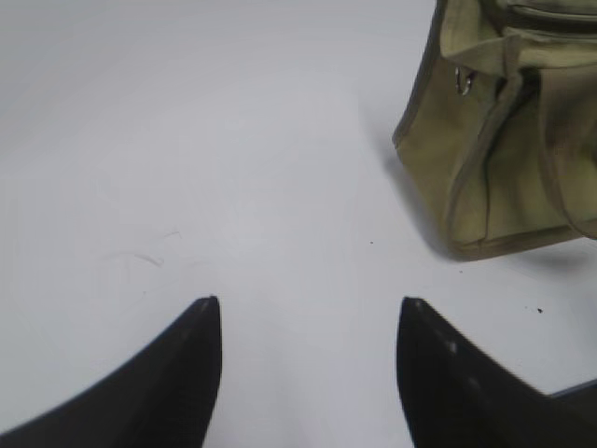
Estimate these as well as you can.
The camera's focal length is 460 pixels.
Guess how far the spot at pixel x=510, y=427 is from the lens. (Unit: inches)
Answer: 2.6
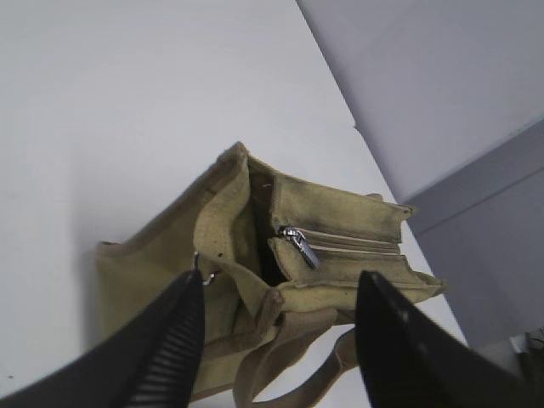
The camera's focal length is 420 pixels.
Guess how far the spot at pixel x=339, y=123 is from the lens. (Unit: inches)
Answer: 33.5
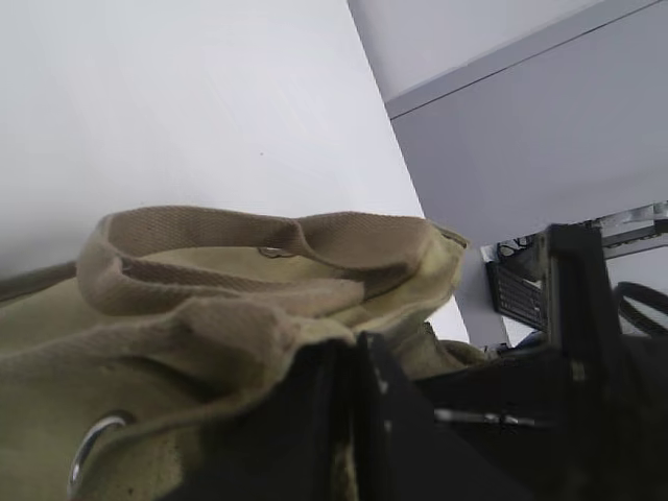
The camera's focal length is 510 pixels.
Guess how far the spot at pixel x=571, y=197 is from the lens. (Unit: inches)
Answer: 45.3
